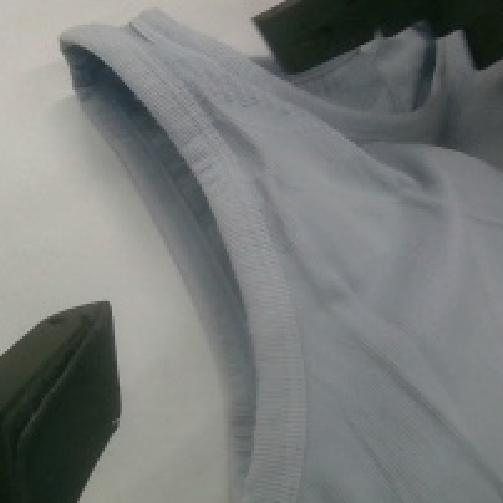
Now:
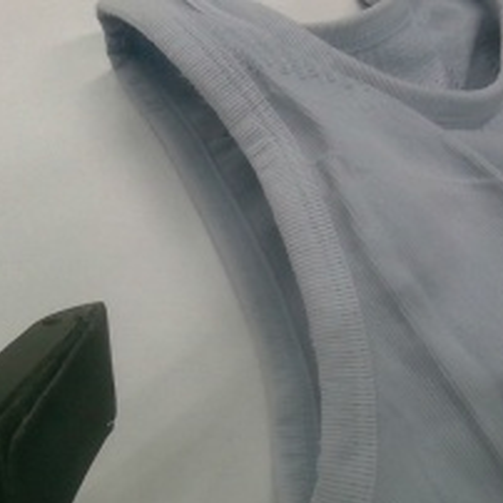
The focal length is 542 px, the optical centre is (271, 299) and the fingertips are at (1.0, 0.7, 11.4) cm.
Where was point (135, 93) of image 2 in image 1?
[100, 121]
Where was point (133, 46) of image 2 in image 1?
[95, 75]
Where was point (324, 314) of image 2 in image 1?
[260, 306]
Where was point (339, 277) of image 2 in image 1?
[273, 274]
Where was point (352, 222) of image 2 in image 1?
[286, 229]
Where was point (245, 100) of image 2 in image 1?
[193, 124]
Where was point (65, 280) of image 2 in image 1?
[34, 298]
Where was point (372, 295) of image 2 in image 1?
[302, 289]
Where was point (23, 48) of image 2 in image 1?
out of view
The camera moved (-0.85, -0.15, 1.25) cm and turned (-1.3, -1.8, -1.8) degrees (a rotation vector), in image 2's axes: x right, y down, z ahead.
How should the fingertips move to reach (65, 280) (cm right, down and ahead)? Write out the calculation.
Same point in image 1: (34, 298)
Lens distortion: small
Corrected for the turn = (34, 298) rotated by (1.3, 1.8, 1.8) degrees = (54, 279)
Disparity in x = 54 - 65 = -11 px
Pixels from centre = 54 - 271 = -217 px
Depth = (focal length * move right - pixels from centre * move ahead) / disparity = (542 * (-0.85) - (-217) * 1.25) / (-11) = (-460.7 - (-271.25)) / (-11) = -189.45 / (-11) = 17.2 cm
Right of the camera = (x - centre x) * depth / focal length = (65 - 271) * 17.2 / 542 = -6.5 cm
Down from the camera = (y - centre y) * depth / focal length = (280 - 299) * 17.2 / 542 = -0.6 cm
From the fingertips = (right, down, depth) - fingertips = (-6.5, -0.6, 17.2) - (1.0, 0.7, 11.4) = (-7.5, -1.3, 5.8) cm
Between the fingers? no
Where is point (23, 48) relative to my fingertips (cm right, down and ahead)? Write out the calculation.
Same point in image 1: out of view, so can't triangulate
Estimated depth: about 20.7 cm
Right of the camera: about -9.6 cm
Down from the camera: about -9.7 cm
From the fingertips = (right, down, depth) - fingertips = (-9.6, -9.7, 20.7) - (1.0, 0.7, 11.4) = (-10.6, -10.4, 9.3) cm
Between the fingers? no
